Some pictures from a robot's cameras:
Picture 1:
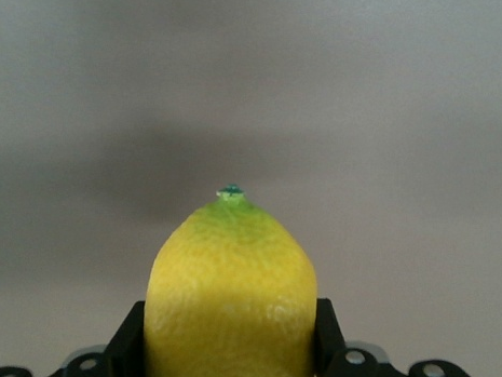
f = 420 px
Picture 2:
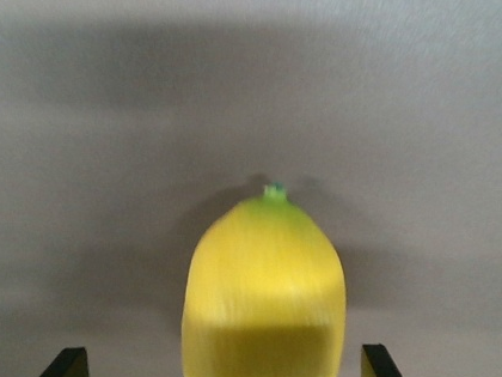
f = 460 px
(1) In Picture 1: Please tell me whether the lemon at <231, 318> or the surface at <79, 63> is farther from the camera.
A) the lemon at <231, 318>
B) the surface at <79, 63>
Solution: B
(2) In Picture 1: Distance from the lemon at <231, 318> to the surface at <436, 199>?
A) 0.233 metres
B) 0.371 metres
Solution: A
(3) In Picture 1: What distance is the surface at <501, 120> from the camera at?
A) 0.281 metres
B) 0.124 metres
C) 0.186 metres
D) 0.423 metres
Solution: A
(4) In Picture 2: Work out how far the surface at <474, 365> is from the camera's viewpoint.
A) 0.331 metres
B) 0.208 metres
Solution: B
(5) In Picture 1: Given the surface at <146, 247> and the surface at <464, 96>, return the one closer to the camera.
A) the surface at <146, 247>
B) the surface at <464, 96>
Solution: B
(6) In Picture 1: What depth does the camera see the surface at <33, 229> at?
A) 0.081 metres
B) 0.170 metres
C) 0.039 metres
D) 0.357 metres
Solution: D
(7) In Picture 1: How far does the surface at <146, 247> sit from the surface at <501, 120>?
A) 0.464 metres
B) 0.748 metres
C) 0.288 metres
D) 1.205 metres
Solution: C
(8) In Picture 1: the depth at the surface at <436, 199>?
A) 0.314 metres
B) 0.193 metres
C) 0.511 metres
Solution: A
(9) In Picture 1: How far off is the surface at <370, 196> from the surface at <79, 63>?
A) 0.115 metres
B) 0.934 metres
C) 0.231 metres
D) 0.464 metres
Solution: C
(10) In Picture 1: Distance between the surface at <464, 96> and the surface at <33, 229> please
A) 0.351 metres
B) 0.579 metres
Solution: A
